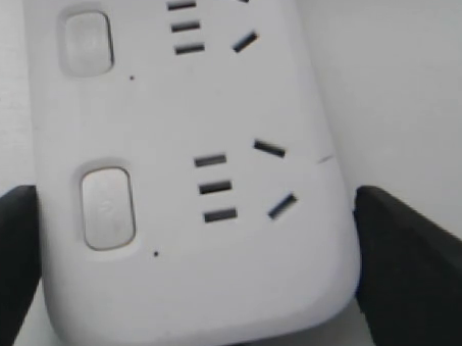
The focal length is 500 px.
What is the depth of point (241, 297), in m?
0.104
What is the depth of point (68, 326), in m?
0.103
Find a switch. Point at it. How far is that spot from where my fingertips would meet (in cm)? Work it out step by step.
Where the fingertips would meet: pixel (202, 242), depth ≈ 12.0 cm
Switch: pixel (107, 205), depth ≈ 10.8 cm
Forward = object depth - fingertip depth = 10.8 - 12.0 = -1.2 cm
Right of the fingertips ≈ -2.1 cm
Down from the fingertips ≈ -1.1 cm
Straight-line distance = √(forward² + right² + down²) = √((-1.2)² + (-2.1)² + (-1.1)²) = 2.7 cm
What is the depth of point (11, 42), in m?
0.154
